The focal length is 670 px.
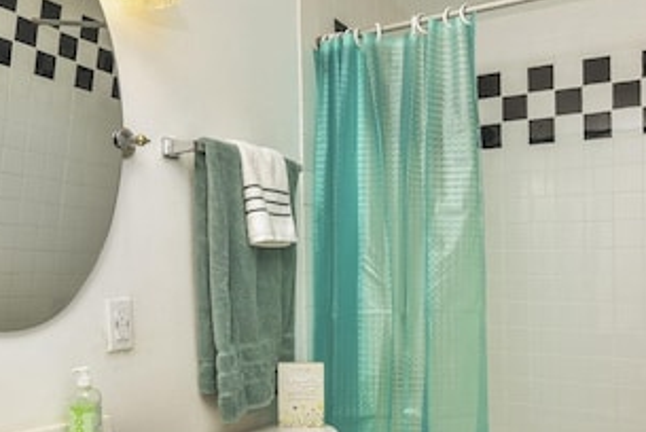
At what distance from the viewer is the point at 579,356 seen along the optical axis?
261 centimetres

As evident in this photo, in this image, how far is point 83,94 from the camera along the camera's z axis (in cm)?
144

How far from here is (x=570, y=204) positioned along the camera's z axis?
2683 mm

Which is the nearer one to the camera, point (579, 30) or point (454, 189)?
point (454, 189)

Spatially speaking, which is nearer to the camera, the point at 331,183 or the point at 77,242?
the point at 77,242

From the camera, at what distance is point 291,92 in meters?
2.11

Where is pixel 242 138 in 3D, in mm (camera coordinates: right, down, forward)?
(-221, -205, 1889)

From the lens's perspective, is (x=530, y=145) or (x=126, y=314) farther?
(x=530, y=145)

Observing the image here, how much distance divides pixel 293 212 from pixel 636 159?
1.42 m

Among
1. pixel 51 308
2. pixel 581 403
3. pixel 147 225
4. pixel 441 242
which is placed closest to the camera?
pixel 51 308

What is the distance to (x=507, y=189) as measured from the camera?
2.82 m

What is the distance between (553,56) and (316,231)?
4.52ft

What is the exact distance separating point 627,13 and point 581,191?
68 centimetres

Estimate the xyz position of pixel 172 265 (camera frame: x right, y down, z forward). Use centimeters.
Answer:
(-36, 12, 160)

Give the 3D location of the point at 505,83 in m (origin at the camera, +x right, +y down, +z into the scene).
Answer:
(0.76, -0.54, 2.87)

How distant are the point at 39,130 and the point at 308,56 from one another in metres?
1.03

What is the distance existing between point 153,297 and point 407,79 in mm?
952

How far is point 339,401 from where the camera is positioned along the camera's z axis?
1918 millimetres

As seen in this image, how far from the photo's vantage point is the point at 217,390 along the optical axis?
64.5 inches

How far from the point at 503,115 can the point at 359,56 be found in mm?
1053

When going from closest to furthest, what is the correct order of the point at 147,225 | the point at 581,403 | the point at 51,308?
the point at 51,308, the point at 147,225, the point at 581,403

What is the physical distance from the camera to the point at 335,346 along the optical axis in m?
1.94

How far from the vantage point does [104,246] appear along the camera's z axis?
4.73 ft
